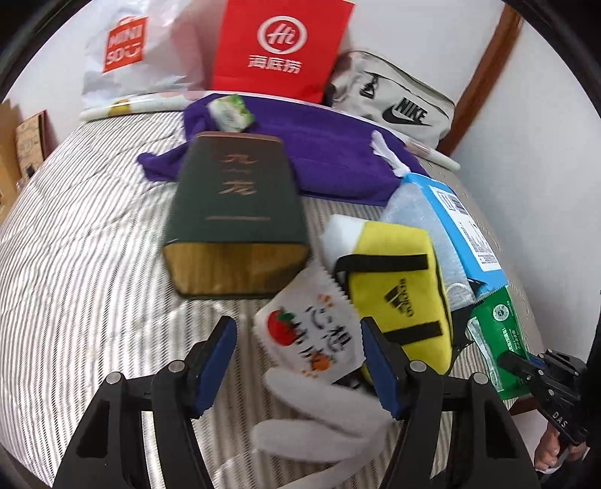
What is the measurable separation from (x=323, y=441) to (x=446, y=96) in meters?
0.692

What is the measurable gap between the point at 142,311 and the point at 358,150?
357mm

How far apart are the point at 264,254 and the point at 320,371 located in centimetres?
7.3

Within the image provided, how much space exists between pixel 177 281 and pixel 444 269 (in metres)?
0.180

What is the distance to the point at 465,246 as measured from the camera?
0.571 ft

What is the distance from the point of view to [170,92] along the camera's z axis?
10.64 inches

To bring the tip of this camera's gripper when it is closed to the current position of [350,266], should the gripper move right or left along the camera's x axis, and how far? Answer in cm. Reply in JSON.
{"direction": "right", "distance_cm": 3.2}

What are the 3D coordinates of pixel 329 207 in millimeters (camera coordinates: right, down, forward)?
(35, -56, 239)

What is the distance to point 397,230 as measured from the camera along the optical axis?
0.141m

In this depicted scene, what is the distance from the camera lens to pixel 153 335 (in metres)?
0.123

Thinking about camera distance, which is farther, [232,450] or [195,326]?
[195,326]

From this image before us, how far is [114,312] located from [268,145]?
0.557 feet

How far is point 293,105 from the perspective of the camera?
1.068 ft

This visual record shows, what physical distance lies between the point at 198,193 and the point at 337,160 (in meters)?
0.234

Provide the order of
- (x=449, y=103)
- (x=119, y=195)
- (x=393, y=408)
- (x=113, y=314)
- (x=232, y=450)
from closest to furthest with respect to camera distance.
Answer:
(x=393, y=408)
(x=232, y=450)
(x=113, y=314)
(x=119, y=195)
(x=449, y=103)

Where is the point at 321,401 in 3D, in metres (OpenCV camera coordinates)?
(0.014, 0.079, 0.112)

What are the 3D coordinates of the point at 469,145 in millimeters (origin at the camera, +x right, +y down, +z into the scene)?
(562, -372, 524)

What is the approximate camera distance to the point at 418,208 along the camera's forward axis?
15.7 cm

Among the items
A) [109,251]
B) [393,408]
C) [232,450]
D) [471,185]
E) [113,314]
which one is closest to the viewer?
[393,408]

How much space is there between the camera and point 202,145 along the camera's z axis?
14.6cm

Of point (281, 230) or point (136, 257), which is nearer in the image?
point (281, 230)

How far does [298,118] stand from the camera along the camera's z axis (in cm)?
33.3

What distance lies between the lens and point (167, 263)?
0.108 meters

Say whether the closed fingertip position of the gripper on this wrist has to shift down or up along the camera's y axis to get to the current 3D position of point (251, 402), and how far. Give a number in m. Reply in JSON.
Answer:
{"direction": "down", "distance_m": 0.051}

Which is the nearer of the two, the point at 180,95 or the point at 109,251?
the point at 109,251

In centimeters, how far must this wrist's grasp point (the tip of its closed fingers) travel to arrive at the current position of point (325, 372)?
3.5

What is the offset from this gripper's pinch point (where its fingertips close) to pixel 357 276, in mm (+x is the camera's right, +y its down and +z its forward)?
(36, -25, 3)
